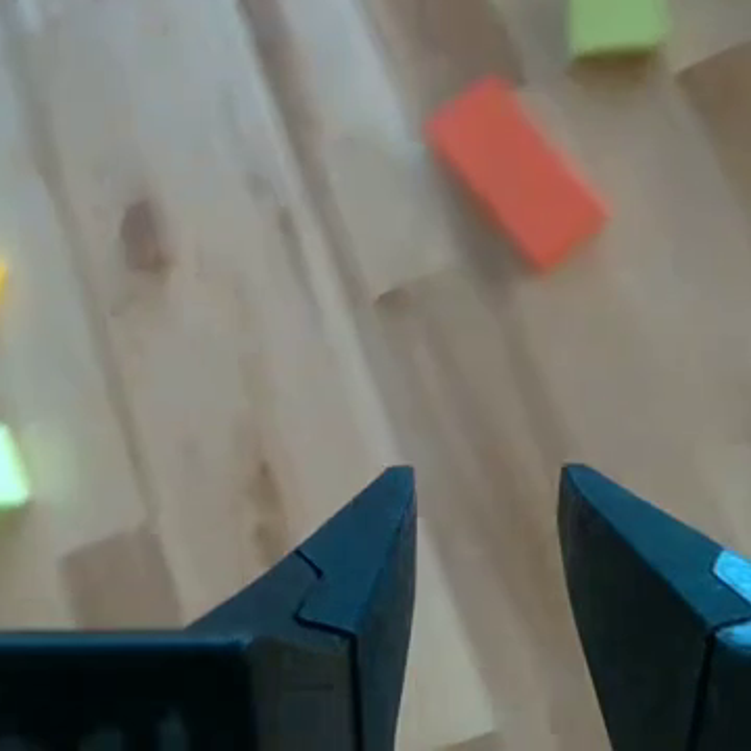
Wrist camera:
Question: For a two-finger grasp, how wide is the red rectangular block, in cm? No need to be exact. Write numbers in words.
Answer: three centimetres

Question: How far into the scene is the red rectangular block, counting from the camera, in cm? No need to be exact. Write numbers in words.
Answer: twenty-two centimetres

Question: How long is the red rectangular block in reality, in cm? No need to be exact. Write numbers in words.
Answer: six centimetres

